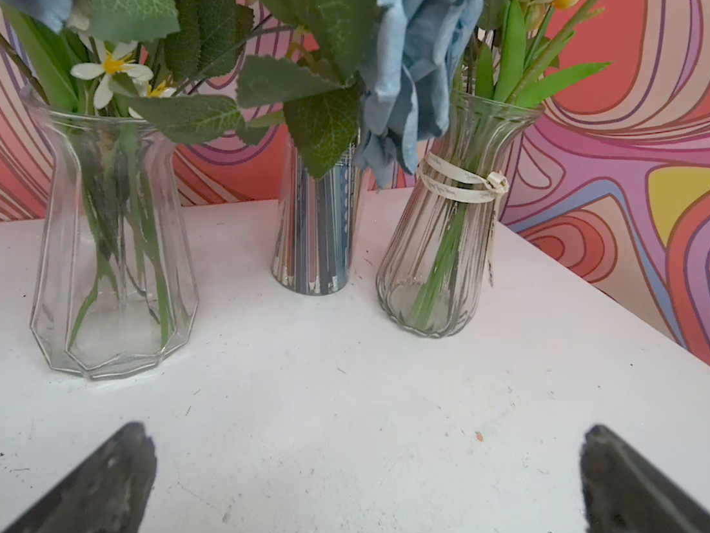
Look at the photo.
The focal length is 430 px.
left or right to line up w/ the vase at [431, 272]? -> right
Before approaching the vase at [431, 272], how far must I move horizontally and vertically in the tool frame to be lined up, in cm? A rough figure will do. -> right by 7 cm; down by 14 cm
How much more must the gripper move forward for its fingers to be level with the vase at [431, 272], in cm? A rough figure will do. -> roughly 26 cm
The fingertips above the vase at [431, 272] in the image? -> no
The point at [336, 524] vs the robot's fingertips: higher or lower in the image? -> lower
